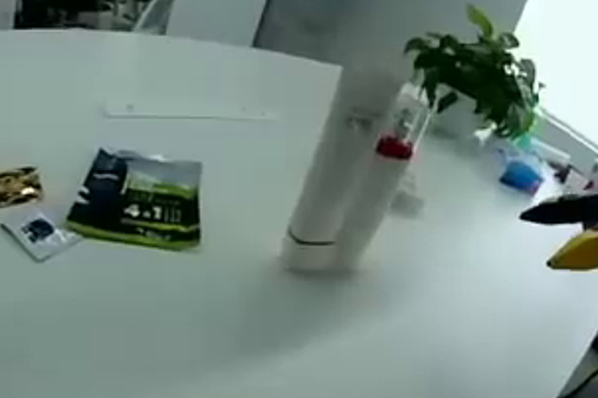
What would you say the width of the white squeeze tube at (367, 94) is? 38 mm, roughly.
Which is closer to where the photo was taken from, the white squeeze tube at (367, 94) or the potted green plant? That would be the white squeeze tube.
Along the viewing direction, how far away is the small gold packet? Roughly 325 mm.
